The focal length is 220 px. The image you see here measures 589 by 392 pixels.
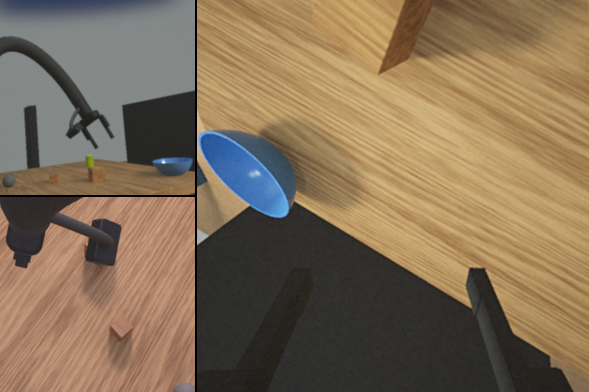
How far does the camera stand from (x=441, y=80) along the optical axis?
14.9cm

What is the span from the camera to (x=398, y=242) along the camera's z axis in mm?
314

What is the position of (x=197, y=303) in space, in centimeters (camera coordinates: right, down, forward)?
(-35.4, 19.6, 42.9)

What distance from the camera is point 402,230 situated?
0.289 m

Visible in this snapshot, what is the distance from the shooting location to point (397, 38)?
11.3cm

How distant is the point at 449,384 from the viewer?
17.90 inches

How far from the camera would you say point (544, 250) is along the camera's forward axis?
20.5 cm

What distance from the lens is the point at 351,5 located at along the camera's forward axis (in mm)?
105

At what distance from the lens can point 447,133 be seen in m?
0.173

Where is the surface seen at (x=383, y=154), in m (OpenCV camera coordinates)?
(-0.008, -0.043, 0.218)

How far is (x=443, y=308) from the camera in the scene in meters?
0.541

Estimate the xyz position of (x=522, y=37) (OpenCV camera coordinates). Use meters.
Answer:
(0.074, -0.090, 0.116)

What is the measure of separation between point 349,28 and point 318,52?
0.082 m
